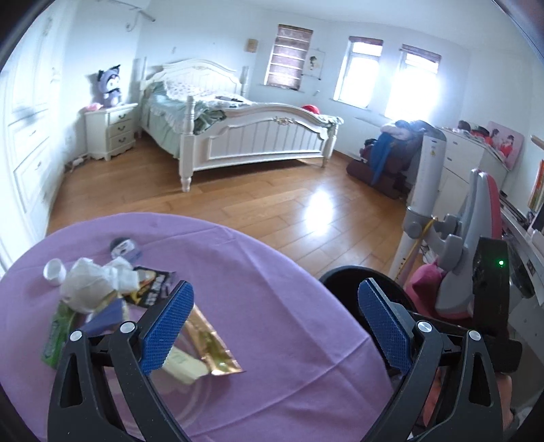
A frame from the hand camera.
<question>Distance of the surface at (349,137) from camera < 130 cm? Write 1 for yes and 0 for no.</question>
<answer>0</answer>
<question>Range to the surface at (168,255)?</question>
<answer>I'd say 26 cm.</answer>
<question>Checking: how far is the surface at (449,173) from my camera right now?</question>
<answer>Estimated at 152 cm.</answer>
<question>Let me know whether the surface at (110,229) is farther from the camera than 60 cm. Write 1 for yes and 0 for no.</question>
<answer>0</answer>
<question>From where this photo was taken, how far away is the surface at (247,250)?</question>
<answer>Estimated at 29 cm.</answer>
